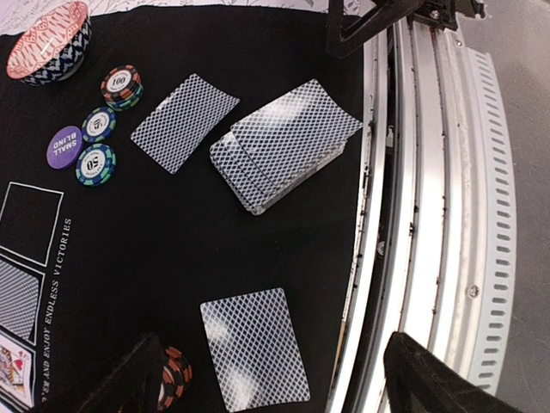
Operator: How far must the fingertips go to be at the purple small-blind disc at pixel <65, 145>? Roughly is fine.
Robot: approx. 27 cm
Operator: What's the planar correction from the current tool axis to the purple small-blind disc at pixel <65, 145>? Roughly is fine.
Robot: left: 20 cm, up: 4 cm
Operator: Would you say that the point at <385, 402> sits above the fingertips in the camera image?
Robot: no
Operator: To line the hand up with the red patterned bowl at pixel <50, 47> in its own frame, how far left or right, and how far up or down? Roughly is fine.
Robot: left: 28 cm, up: 15 cm
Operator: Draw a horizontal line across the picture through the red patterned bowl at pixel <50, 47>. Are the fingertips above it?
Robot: no
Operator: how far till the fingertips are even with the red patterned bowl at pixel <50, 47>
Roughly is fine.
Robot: approx. 26 cm
